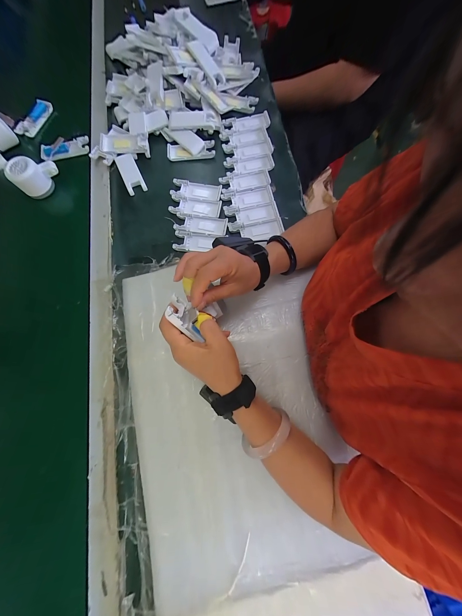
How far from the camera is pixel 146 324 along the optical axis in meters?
0.368

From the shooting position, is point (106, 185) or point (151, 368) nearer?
point (151, 368)

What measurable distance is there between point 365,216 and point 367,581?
470 millimetres

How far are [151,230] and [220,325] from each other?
0.810 feet

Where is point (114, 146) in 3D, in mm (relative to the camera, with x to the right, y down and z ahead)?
(-257, -354, 461)

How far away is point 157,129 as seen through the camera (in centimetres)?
47.8

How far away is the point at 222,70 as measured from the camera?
0.489m

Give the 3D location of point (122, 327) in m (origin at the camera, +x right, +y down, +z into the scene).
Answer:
(-0.192, 0.035, 0.372)

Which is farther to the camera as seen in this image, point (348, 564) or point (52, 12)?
point (52, 12)

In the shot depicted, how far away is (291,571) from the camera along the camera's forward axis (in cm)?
28.4

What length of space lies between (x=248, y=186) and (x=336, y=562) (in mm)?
635

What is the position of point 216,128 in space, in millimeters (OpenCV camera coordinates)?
(-32, -405, 473)

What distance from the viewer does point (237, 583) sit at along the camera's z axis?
0.921 feet

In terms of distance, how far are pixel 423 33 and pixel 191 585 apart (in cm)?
125.9

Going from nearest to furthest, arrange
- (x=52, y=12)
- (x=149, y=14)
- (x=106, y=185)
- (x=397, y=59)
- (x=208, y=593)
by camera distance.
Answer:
(x=208, y=593)
(x=106, y=185)
(x=149, y=14)
(x=397, y=59)
(x=52, y=12)

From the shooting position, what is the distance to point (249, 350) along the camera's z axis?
361mm

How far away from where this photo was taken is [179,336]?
25.3 centimetres

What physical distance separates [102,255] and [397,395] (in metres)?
0.493

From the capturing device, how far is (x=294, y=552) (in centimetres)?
29.1

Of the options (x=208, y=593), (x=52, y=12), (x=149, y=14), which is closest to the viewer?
(x=208, y=593)

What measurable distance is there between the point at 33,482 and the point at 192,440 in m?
0.660

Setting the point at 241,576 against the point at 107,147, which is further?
the point at 107,147

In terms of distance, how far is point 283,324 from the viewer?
374mm
